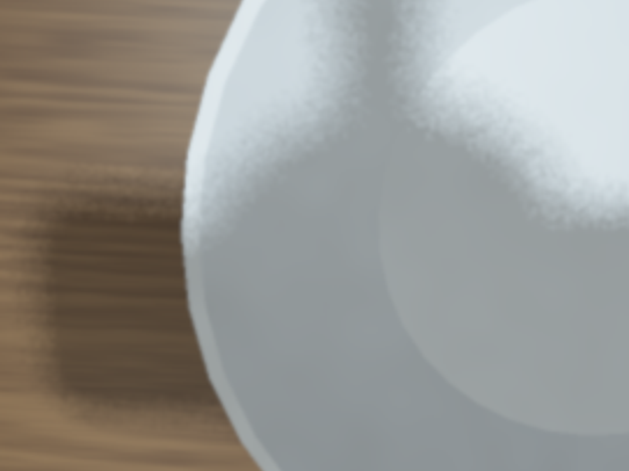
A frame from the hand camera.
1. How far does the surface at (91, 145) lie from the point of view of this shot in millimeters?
218 millimeters
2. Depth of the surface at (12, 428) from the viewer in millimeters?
235 millimeters
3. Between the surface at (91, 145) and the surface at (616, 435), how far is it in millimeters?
124 millimeters
